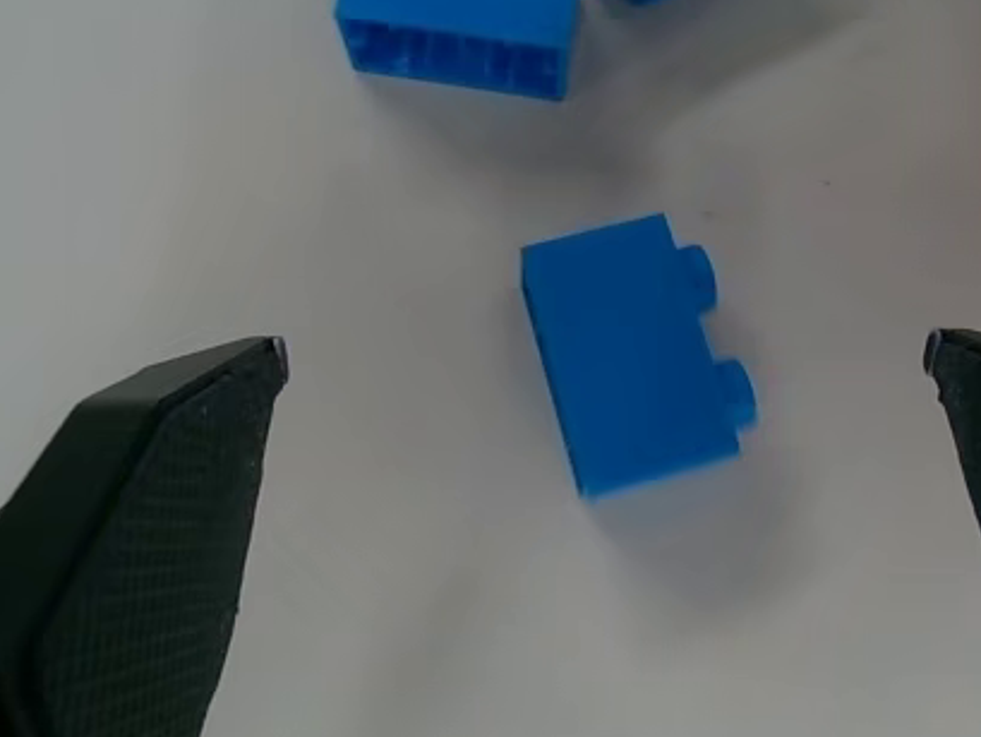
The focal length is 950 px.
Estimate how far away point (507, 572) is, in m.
0.124
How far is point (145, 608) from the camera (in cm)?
6.9
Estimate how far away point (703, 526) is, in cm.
12.7
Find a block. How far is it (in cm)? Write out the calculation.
Pixel: (646, 406)
Edge pixels: (602, 229), (675, 470)
Size in the image = √((675 - 602)² + (470 - 229)²) = 252 px
Real size ≈ 3.3 cm
Depth = focal length · real size / size in the image = 950 · 3.3 / 252 = 12.4 cm
